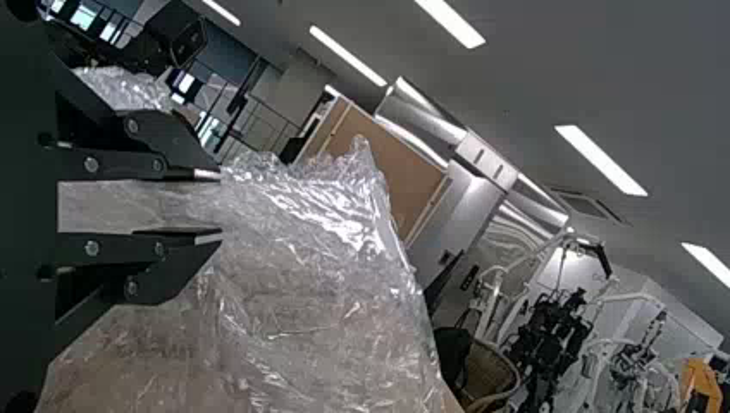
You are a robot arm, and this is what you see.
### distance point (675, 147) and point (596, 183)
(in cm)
Around 150.7cm.

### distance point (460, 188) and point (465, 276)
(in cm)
Around 112.7cm.

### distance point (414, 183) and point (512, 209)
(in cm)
Around 183.2cm.

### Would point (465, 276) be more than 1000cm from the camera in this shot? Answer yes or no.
no

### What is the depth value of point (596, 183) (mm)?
Approximately 4421mm.

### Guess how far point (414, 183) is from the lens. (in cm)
388.0cm.

